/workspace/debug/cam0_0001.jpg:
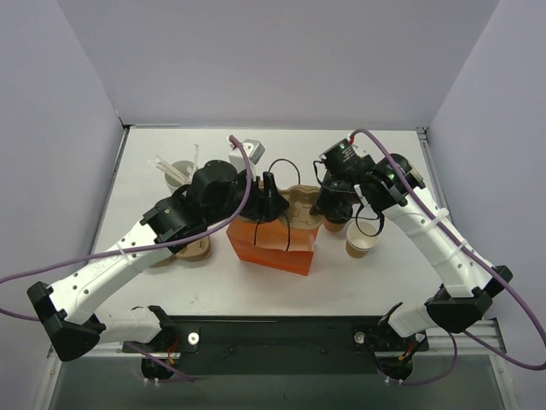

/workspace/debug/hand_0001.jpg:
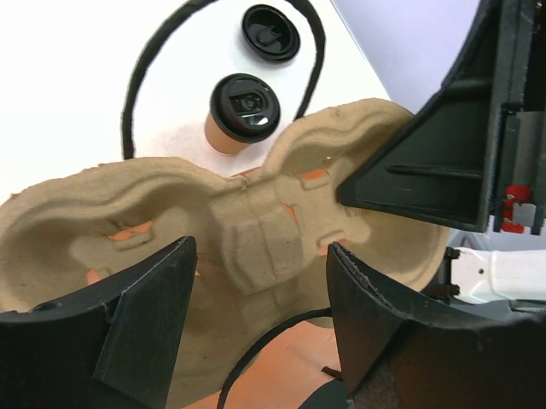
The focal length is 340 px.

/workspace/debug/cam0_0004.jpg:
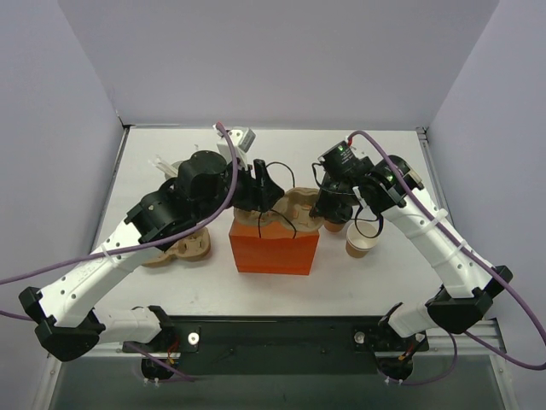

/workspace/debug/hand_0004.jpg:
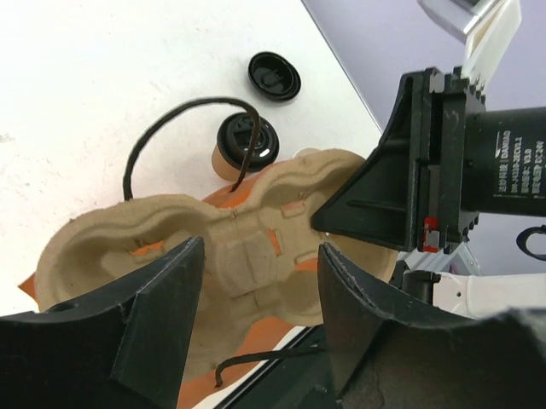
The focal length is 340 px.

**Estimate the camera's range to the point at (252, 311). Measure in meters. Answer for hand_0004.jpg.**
Roughly 0.202 meters.

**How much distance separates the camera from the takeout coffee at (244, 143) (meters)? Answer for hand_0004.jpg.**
About 0.446 meters from the camera.

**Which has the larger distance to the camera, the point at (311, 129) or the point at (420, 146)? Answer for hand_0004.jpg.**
Probably the point at (311, 129).

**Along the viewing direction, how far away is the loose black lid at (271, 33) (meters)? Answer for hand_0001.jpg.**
0.539 meters, roughly.

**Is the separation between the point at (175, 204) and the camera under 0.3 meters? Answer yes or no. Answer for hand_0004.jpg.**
Yes.

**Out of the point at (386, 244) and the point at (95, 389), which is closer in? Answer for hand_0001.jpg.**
Pretty sure it's the point at (95, 389).

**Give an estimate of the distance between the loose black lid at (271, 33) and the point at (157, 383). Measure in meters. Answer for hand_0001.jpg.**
Approximately 0.553 meters.

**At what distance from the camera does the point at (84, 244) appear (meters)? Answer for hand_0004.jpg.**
Approximately 0.168 meters.

